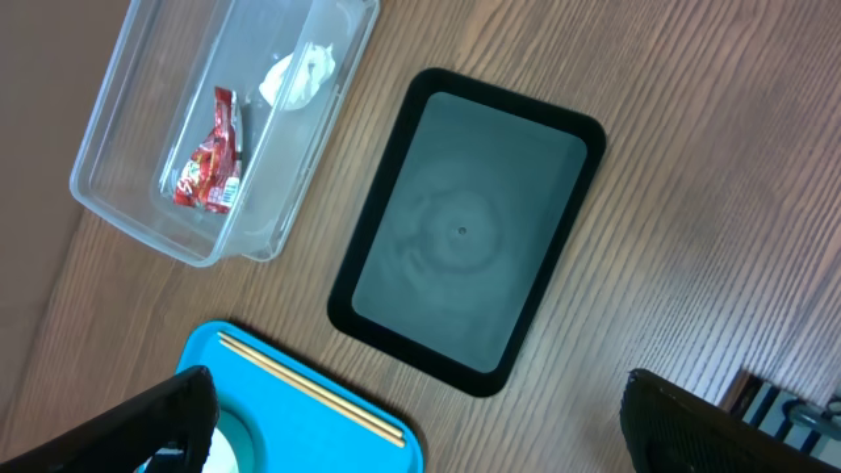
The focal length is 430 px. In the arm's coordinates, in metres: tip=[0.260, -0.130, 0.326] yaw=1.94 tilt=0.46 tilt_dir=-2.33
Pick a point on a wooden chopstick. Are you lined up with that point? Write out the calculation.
Wooden chopstick: pixel (322, 394)
Where the gripper would land: (489, 266)
Offset right in the image ≈ -0.177 m
Offset up in the image ≈ -0.144 m
Image right, in the arm's axes = (cos(yaw), sin(yaw)) = (cos(1.94), sin(1.94)) = (-0.361, 0.933)
Image up, in the arm's axes = (-sin(yaw), cos(yaw)) = (-0.933, -0.361)
Move = offset right × image right + offset up × image up = -0.177 × (-0.361, 0.933) + (-0.144) × (-0.933, -0.361) = (0.198, -0.113) m
Goal = tip + move = (0.260, -0.130) + (0.198, -0.113) = (0.458, -0.243) m
Distance to move = √(0.198² + (-0.113)²) = 0.228 m
Lined up (within 0.02 m)? 0.228 ≥ 0.02, so no
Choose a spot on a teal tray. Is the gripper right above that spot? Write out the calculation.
Teal tray: pixel (308, 439)
Where the gripper would land: (489, 266)
Offset right in the image ≈ -0.197 m
Offset up in the image ≈ -0.198 m
Image right, in the arm's axes = (cos(yaw), sin(yaw)) = (cos(1.94), sin(1.94)) = (-0.361, 0.933)
Image up, in the arm's axes = (-sin(yaw), cos(yaw)) = (-0.933, -0.361)
Move = offset right × image right + offset up × image up = -0.197 × (-0.361, 0.933) + (-0.198) × (-0.933, -0.361) = (0.256, -0.112) m
Goal = tip + move = (0.260, -0.130) + (0.256, -0.112) = (0.516, -0.242) m
Distance to move = √(0.256² + (-0.112)²) = 0.279 m
Lined up (within 0.02 m)? 0.279 ≥ 0.02, so no
